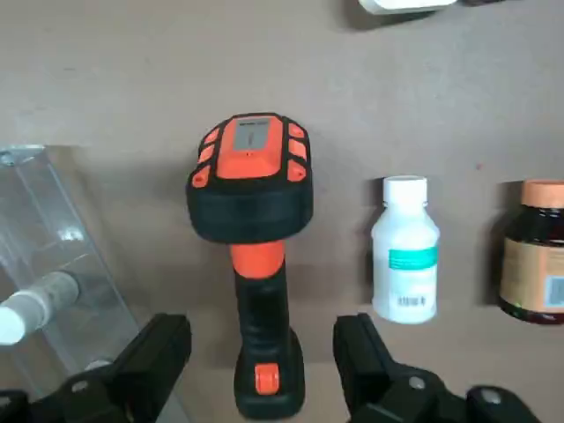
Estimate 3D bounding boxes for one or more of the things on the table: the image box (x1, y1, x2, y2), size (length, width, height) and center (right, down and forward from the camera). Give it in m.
- orange black handheld scanner: [186, 113, 313, 419], [0.181, 0.063, 0.095], [-0.011, 0.032, 0.218] m
- white object: [371, 175, 440, 323], [0.098, 0.040, 0.044], [0.084, 0.024, 0.242] m

